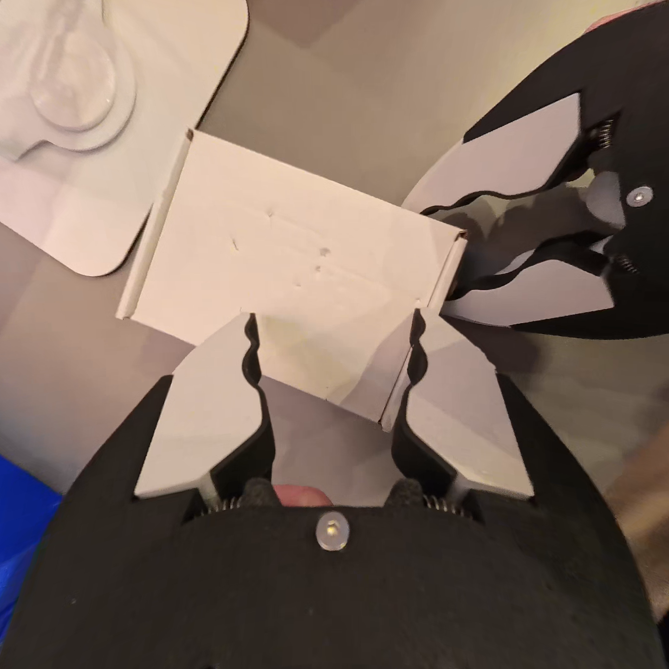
**Question:** Estimate the real-world distance between the spot at (623, 174) and the spot at (247, 197). Reply in plain English.
**Answer:** 147 mm or so.

**Question:** Not the pixel distance, the real one: how far is the spot at (246, 406) from the spot at (659, 397)? Reply in plain English.
**Answer:** I'd say 257 mm.

**Question:** the depth at the spot at (634, 29)? Reply in plain English.
**Answer:** The camera is 79 mm from the spot at (634, 29).

